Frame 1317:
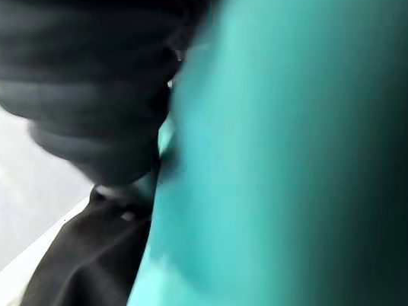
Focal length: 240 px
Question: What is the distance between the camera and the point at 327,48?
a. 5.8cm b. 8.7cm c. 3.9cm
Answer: b. 8.7cm

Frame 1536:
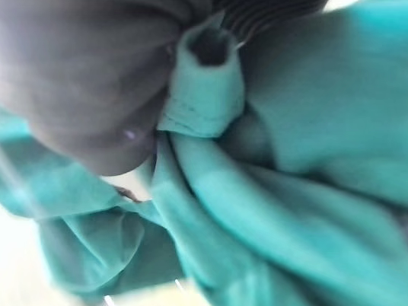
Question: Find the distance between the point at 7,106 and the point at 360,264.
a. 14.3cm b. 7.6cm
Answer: a. 14.3cm

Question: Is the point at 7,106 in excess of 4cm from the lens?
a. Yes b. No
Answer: a. Yes

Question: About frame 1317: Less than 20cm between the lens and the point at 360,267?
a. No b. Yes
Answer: b. Yes

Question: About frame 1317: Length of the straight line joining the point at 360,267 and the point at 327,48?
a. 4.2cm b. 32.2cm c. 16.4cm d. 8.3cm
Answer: d. 8.3cm

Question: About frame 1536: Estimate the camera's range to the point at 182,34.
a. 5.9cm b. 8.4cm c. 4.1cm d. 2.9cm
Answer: b. 8.4cm

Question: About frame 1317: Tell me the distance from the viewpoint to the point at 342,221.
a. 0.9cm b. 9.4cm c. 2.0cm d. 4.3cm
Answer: b. 9.4cm

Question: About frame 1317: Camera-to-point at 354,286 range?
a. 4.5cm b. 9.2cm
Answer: b. 9.2cm

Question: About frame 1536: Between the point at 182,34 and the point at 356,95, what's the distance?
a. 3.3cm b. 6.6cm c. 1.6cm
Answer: b. 6.6cm

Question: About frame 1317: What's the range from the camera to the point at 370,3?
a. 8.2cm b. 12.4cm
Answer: a. 8.2cm

